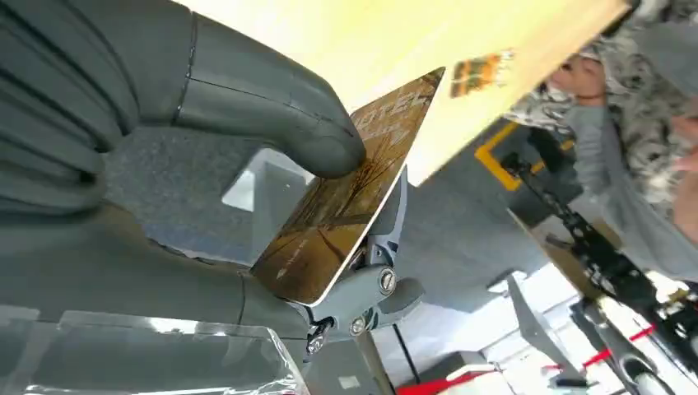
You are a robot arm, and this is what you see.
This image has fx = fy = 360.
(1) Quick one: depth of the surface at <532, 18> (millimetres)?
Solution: 443 mm
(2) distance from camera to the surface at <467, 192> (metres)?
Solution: 2.011 m
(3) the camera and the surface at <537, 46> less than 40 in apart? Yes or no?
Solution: Yes
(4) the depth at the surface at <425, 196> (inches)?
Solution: 75.3 in
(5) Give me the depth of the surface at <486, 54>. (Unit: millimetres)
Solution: 455 mm
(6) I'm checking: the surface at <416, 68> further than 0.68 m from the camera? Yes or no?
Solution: No
